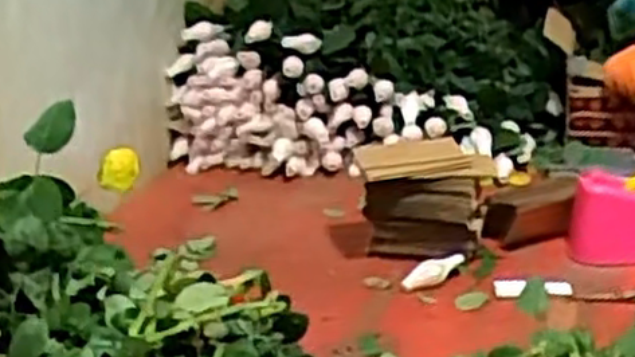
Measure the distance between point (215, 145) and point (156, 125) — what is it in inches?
4.33

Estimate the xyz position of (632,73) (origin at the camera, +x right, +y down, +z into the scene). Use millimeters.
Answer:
(526, -176, 1638)

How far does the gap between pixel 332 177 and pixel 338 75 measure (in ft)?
0.590

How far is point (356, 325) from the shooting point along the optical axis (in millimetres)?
1196

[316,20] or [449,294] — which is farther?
[316,20]

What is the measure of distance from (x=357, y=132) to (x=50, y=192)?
93.1 centimetres

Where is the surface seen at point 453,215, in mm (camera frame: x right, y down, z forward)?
(179, 49, 1287)

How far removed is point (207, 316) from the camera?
88.8 cm

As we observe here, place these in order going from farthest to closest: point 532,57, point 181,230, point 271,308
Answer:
point 532,57 → point 181,230 → point 271,308

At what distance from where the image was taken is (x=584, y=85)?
169.8 cm

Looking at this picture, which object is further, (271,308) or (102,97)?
(102,97)

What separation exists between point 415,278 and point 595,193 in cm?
28.0

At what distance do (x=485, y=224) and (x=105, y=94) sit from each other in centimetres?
68.0

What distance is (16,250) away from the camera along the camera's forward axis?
0.793m

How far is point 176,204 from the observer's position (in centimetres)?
155.8

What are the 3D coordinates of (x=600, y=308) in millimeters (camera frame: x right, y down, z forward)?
(335, 154, 1156)

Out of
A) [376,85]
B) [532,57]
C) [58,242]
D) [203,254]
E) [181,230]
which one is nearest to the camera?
[58,242]

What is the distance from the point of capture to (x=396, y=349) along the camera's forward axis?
110.3 centimetres

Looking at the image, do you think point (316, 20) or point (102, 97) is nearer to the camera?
point (102, 97)

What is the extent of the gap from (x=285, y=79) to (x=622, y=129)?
1.902 feet

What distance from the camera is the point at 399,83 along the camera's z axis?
1.772 meters

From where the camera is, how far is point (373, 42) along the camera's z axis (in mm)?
1820

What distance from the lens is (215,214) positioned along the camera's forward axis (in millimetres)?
1541
